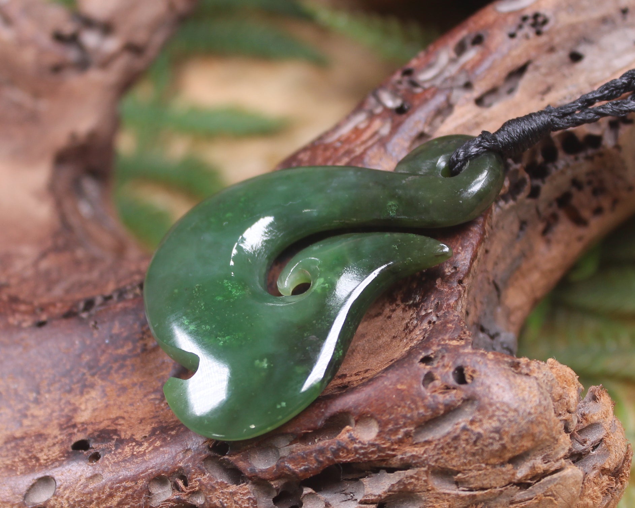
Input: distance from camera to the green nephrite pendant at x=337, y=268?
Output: 9.6 cm.
